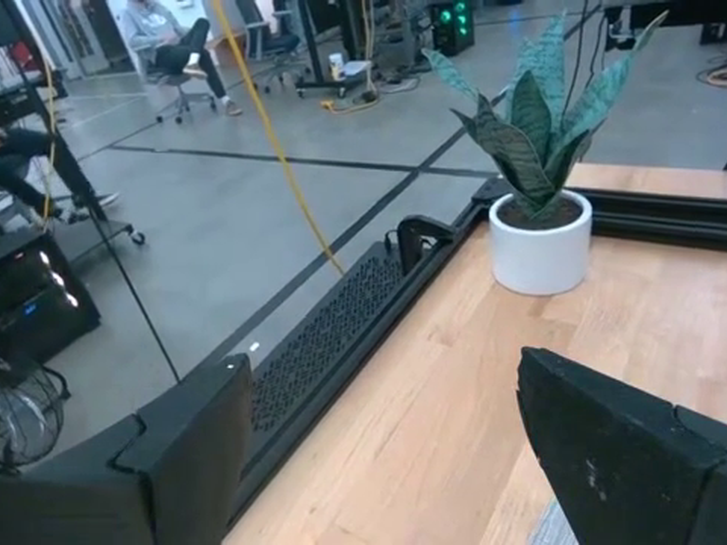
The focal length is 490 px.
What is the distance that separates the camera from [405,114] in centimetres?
363.1

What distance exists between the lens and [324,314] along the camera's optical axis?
30.92 inches

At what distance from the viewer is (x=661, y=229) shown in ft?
1.715

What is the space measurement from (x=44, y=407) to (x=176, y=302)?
0.714m

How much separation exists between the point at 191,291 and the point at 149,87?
12.898 ft

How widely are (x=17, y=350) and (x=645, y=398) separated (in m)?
2.286

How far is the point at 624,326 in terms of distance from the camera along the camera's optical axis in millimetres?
446

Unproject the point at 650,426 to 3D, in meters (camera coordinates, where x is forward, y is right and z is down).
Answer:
(0.070, 0.040, 0.021)

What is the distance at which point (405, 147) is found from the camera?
3.117m

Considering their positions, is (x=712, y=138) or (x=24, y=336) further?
(x=712, y=138)

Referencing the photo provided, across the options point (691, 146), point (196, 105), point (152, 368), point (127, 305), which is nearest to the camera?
point (152, 368)

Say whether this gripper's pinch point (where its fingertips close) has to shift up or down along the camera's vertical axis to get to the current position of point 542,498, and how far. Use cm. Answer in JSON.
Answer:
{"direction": "down", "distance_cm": 13.2}

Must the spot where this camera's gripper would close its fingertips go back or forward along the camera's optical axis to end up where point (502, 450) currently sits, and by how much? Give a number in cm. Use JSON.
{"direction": "forward", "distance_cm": 25.9}

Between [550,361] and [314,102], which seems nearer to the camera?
[550,361]

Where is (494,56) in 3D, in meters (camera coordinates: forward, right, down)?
(4.181, 1.090, -1.809)

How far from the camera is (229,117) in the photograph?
4611mm

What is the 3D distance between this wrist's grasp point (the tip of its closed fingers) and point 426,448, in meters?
0.298

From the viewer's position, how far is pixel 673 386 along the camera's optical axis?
1.267 feet

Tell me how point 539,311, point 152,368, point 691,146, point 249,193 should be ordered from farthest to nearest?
1. point 249,193
2. point 691,146
3. point 152,368
4. point 539,311

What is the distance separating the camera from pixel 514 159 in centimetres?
43.1

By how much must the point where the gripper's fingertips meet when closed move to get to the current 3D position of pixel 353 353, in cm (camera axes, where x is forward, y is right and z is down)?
(34.9, -1.4, 5.6)

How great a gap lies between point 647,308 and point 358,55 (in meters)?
4.357

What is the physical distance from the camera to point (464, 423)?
39.4cm

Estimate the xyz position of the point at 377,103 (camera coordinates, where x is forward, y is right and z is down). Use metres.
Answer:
(4.013, 0.109, -1.373)

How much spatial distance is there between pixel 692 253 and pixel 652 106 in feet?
9.721

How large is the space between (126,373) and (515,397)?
179.5 centimetres

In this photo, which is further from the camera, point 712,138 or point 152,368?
point 712,138
